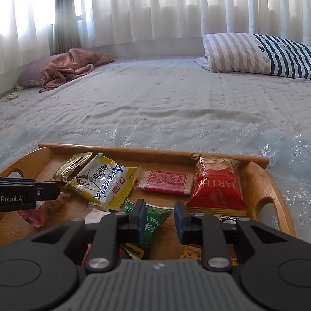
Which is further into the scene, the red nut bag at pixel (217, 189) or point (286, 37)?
point (286, 37)
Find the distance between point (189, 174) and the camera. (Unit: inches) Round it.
10 inches
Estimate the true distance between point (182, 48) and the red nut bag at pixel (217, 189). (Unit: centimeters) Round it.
142 centimeters
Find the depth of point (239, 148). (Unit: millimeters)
314 millimeters
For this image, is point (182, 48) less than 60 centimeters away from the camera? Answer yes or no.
no
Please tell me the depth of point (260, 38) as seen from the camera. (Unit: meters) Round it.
0.94 meters
